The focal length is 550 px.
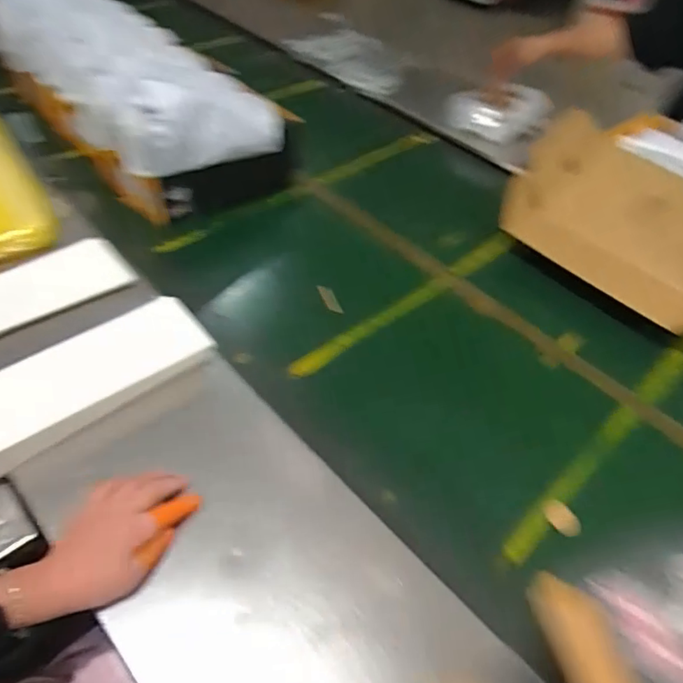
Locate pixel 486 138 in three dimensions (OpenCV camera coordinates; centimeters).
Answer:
(33.7, -47.1, 125.7)

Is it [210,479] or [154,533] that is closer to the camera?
[154,533]

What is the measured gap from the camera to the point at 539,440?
791 mm

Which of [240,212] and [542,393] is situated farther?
[240,212]

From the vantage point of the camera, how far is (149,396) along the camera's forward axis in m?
0.715

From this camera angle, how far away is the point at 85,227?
36.24 inches

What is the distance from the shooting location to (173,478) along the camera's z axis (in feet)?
1.991

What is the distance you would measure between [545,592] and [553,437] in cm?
39.1

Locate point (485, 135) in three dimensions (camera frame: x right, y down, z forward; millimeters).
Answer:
(333, -474, 1248)

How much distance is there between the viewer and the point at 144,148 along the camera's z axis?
0.870m

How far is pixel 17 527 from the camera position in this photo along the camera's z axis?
593 millimetres

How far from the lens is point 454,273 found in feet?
3.106

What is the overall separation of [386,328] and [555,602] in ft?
1.572

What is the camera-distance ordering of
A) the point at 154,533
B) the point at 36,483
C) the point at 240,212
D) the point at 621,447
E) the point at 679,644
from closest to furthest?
the point at 679,644 < the point at 154,533 < the point at 36,483 < the point at 621,447 < the point at 240,212

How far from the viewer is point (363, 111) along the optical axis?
4.568ft

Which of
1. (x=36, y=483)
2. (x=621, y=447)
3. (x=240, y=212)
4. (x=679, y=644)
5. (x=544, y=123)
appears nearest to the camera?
(x=679, y=644)

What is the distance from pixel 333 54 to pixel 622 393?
1273 mm

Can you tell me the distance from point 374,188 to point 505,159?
12.78 inches

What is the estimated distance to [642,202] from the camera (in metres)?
0.944

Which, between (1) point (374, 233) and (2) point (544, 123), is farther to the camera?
(2) point (544, 123)

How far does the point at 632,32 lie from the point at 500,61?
323 millimetres

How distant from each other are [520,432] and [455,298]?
233 mm

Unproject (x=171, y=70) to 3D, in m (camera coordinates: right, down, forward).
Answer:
(-0.300, -0.478, 0.960)
